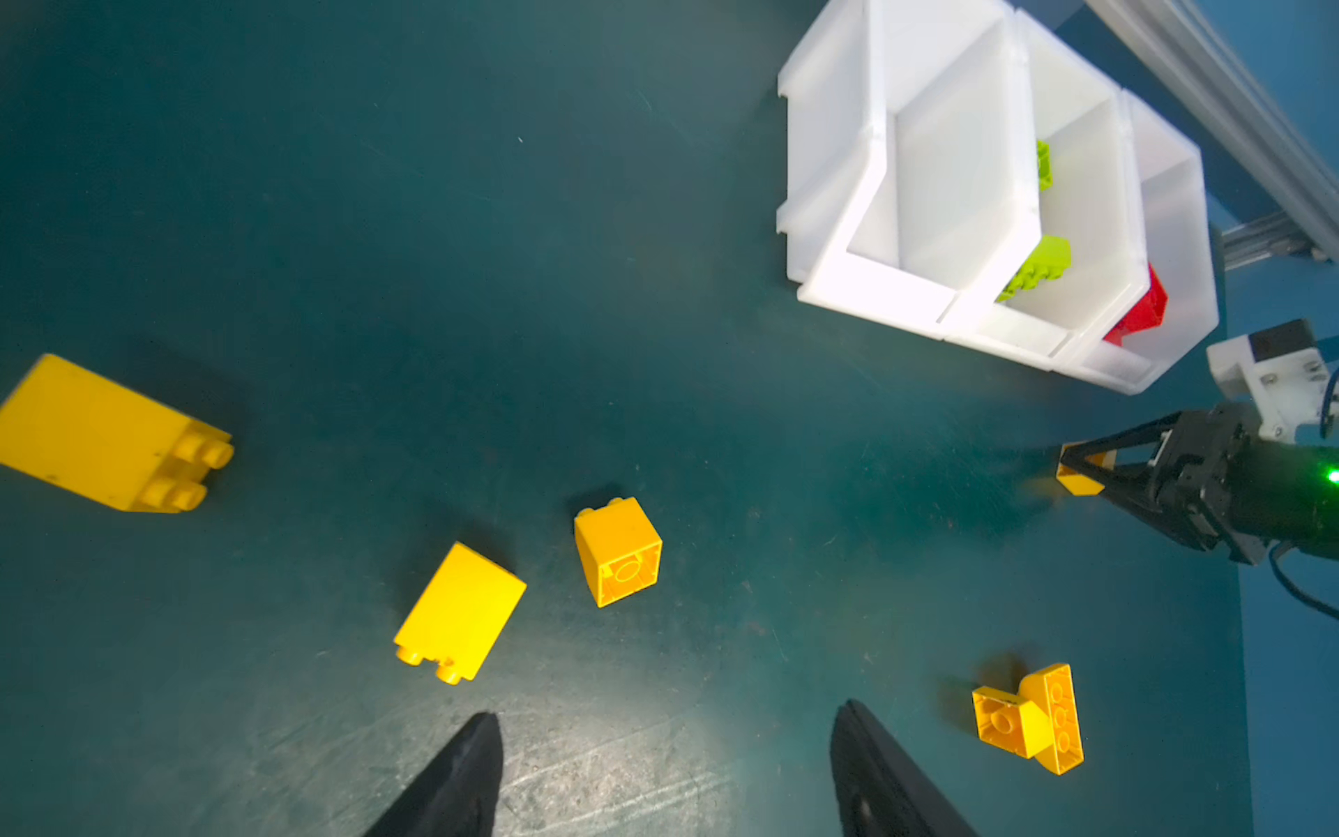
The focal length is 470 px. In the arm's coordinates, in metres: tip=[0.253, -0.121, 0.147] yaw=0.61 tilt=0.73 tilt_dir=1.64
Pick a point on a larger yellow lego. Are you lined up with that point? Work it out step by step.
Larger yellow lego: pixel (108, 434)
Going straight down, the gripper lands at: (542, 591)
Offset right in the picture ≈ -0.137 m
Offset up in the picture ≈ 0.059 m
Picture right, in the arm's axes = (cos(yaw), sin(yaw)) = (cos(0.61), sin(0.61)) = (0.820, 0.573)
Picture up, in the arm's axes = (-sin(yaw), cos(yaw)) = (-0.573, 0.820)
Move = offset right · picture right + offset up · picture up = -0.137 · (0.820, 0.573) + 0.059 · (-0.573, 0.820) = (-0.146, -0.030) m
New position = tip + move = (0.253, -0.121) + (-0.146, -0.030) = (0.107, -0.151) m
Distance to move = √((-0.146)² + (-0.030)²) = 0.149 m
Lined up (within 0.02 m)? 0.149 ≥ 0.02, so no
